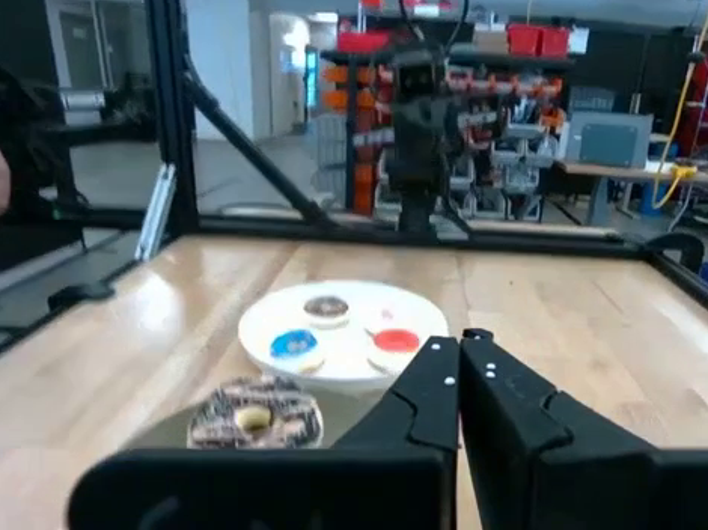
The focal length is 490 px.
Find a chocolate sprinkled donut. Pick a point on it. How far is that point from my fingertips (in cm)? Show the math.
Where the fingertips would meet: pixel (454, 347), depth ≈ 10.9 cm
Chocolate sprinkled donut: pixel (258, 413), depth ≈ 31.1 cm
Ahead = object depth - fingertip depth = 31.1 - 10.9 = 20.2 cm
Right of the fingertips ≈ -10.6 cm
Down from the fingertips ≈ 7.7 cm
Straight-line distance = √(ahead² + right² + down²) = √(20.2² + (-10.6)² + 7.7²) = 24.1 cm
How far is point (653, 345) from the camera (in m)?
0.488
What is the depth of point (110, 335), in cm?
46.0
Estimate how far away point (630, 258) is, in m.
0.745
